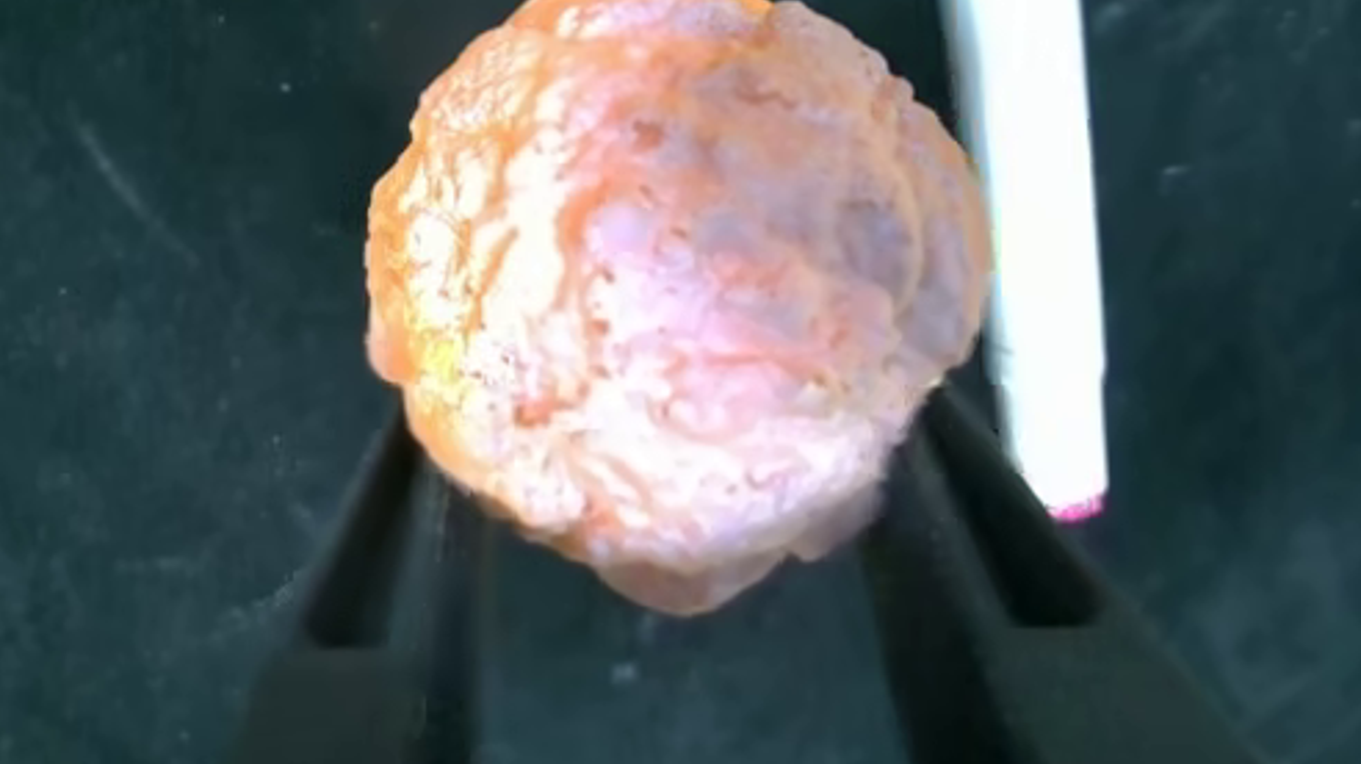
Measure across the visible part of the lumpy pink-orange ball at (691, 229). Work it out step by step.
Actual size ≈ 6.0 cm
Edges: (518, 530), (816, 15)
Apparent size = sqrt((816 - 518)^2 + (530 - 15)^2) = 595 px
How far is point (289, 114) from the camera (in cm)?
12.7
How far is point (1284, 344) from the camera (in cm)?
17.6
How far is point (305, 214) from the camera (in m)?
0.131
